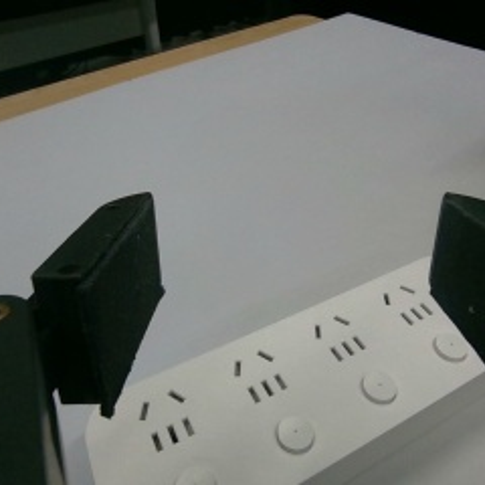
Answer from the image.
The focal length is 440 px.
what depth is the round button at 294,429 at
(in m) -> About 0.169 metres
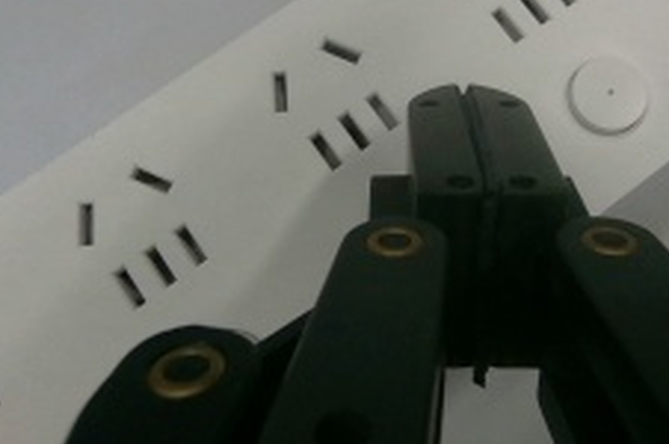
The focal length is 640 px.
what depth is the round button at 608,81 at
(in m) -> About 0.118 metres
